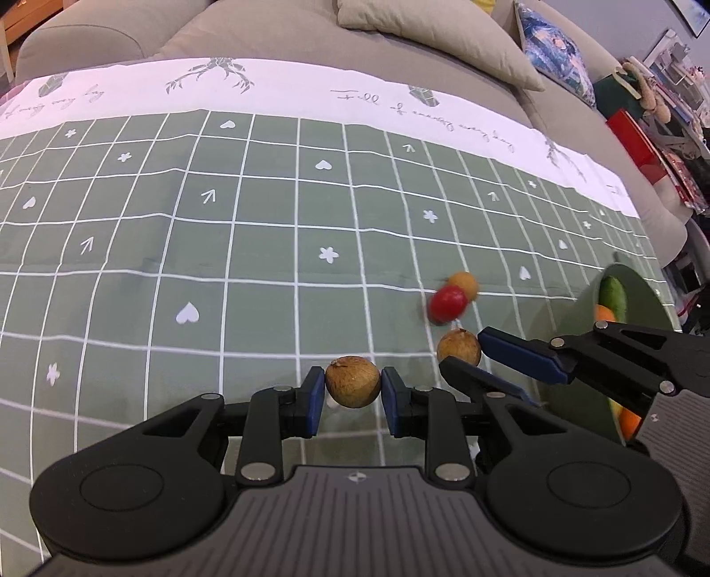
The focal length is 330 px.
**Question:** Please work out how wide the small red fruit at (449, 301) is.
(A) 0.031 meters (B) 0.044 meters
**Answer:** A

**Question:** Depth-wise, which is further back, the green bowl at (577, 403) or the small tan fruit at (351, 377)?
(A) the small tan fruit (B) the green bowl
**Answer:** B

